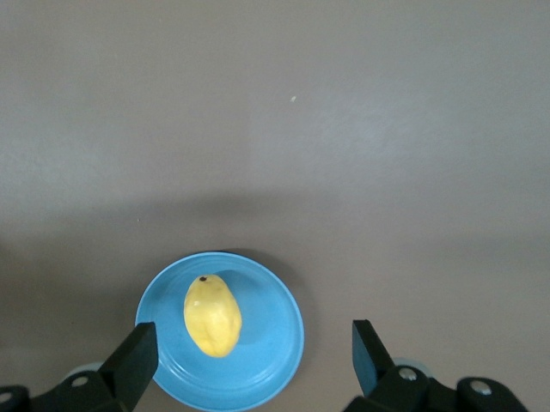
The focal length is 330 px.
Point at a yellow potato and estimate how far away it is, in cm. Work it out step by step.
Position in the image: (212, 318)
Opposite edges: (212, 275), (212, 355)
Apparent size = 355 - 275 = 80 px
Real size ≈ 8.8 cm
Distance = focal length · real size / apparent size = 330 · 8.8 / 80 = 36.3 cm
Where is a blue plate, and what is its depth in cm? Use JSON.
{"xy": [239, 381], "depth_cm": 41.1}
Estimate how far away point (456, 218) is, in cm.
37.5
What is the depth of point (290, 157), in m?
0.377
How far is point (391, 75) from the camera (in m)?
0.359
